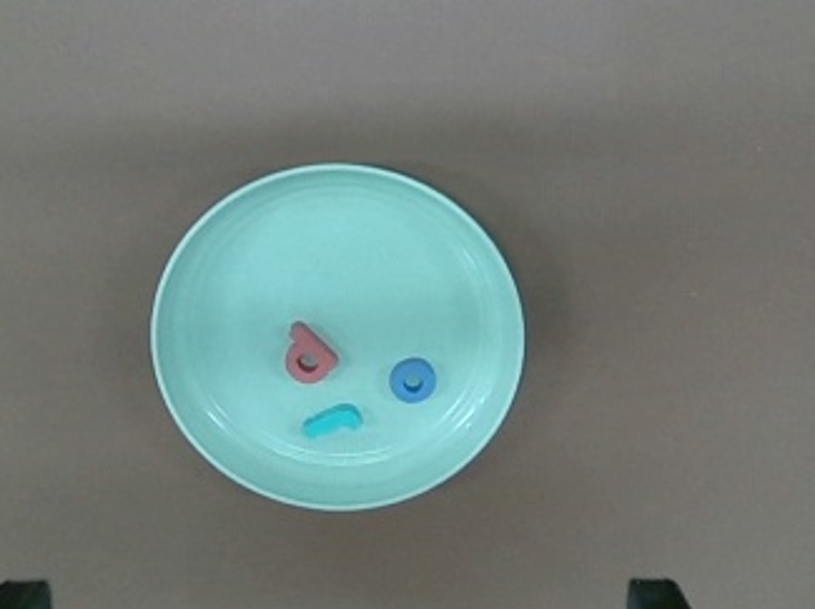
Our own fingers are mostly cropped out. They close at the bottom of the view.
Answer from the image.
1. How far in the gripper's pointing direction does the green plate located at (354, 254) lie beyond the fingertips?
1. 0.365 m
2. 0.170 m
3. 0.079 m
1
